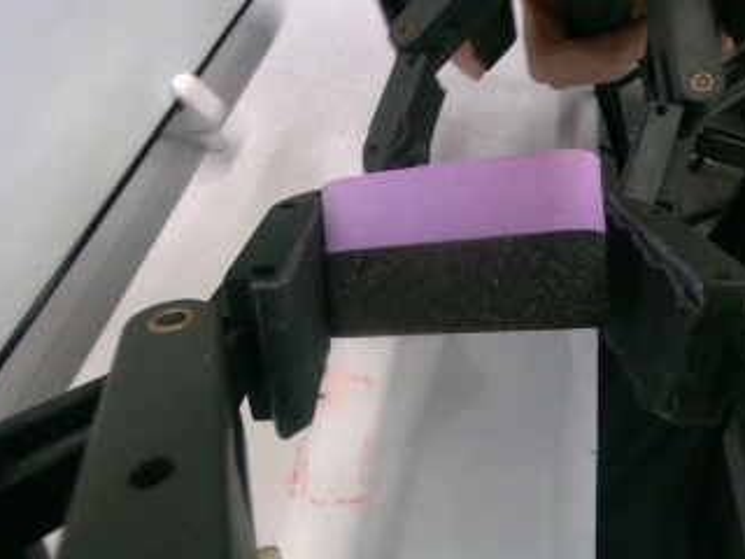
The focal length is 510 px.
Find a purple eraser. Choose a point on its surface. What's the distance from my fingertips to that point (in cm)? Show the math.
Where the fingertips would meet: pixel (455, 257), depth ≈ 10.8 cm
Purple eraser: pixel (520, 194), depth ≈ 9.8 cm
Forward = object depth − fingertip depth = 9.8 − 10.8 = -1.0 cm
Right of the fingertips ≈ 1.2 cm
Down from the fingertips ≈ -1.2 cm
Distance = √(forward² + right² + down²) = √((-1.0)² + 1.2² + (-1.2)²) = 2.0 cm
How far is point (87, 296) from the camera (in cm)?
18.4
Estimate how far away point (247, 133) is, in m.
0.24
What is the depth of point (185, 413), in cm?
6.1
